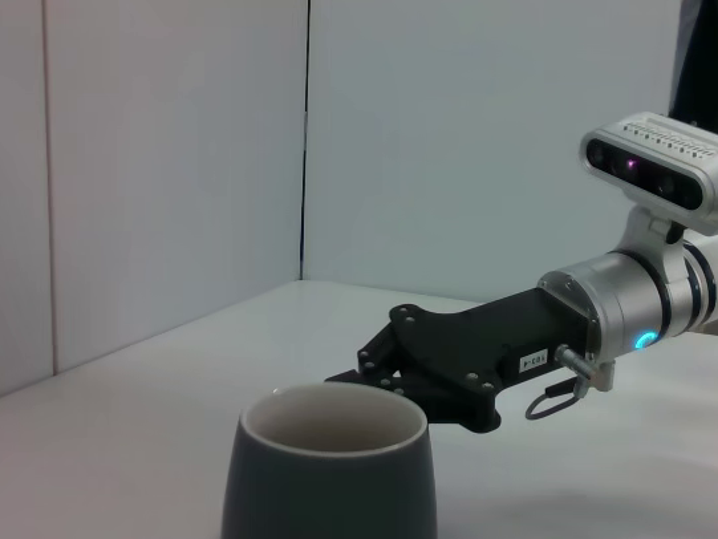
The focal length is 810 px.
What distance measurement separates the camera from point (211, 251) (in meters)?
0.808

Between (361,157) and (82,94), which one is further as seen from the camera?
(361,157)

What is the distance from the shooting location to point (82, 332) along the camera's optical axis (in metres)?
0.651

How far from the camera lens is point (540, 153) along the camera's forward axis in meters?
0.867

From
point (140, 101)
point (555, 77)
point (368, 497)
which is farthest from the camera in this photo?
point (555, 77)

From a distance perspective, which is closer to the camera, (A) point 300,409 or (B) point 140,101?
(A) point 300,409

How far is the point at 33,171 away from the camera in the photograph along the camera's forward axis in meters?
0.576

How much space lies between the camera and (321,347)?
2.422ft

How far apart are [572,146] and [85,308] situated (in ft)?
1.684

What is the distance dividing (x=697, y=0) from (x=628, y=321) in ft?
3.286

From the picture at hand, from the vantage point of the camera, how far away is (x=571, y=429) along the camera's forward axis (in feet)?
1.873

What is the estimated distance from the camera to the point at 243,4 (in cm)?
79.2

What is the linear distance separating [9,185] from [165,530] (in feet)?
0.901

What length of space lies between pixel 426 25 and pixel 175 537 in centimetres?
63.8

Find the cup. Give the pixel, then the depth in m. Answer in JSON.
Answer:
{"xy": [328, 486], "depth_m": 0.288}

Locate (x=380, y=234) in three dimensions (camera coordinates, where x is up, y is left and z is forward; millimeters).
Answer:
(42, -25, 956)

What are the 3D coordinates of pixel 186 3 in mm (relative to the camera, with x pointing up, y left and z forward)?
(232, 150, 708)

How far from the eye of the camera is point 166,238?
73.5 centimetres
